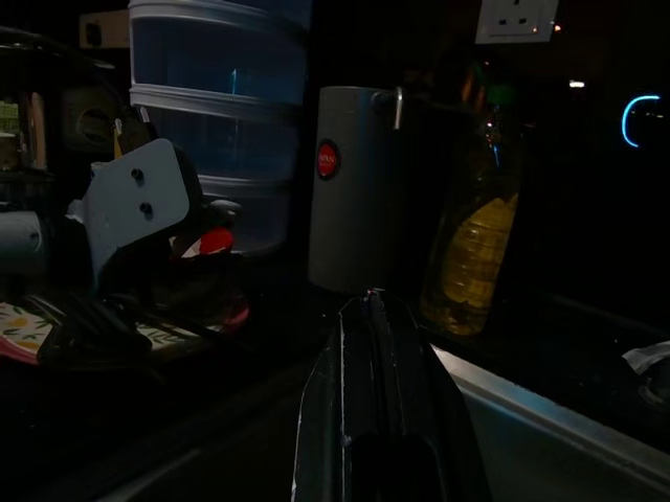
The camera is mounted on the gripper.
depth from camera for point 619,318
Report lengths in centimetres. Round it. around 43 centimetres
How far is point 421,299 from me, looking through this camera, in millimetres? around 500 millimetres
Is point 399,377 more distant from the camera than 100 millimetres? no
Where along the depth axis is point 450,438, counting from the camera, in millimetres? around 68 millimetres
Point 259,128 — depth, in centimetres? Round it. around 56 centimetres
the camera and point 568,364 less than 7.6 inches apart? no
